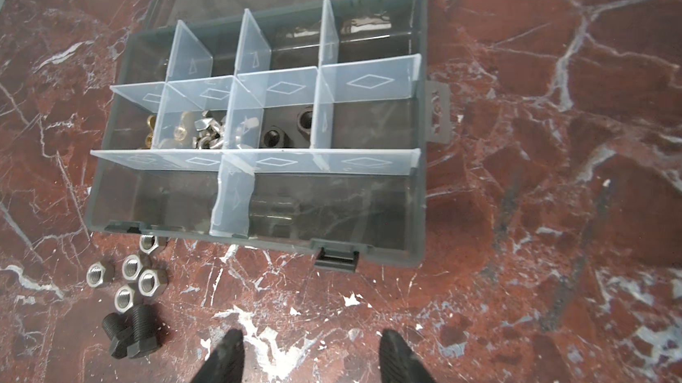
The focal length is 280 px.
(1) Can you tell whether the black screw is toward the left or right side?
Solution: Left
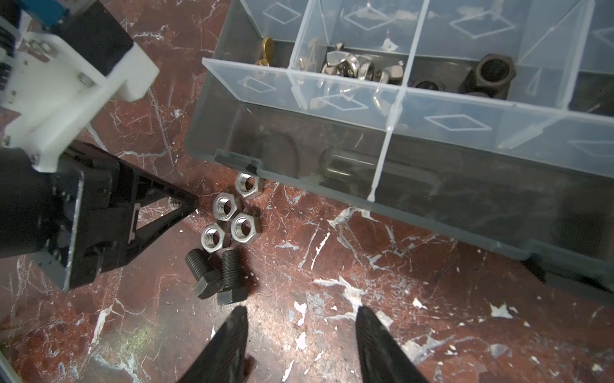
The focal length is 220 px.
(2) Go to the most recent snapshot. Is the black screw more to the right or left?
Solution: Left
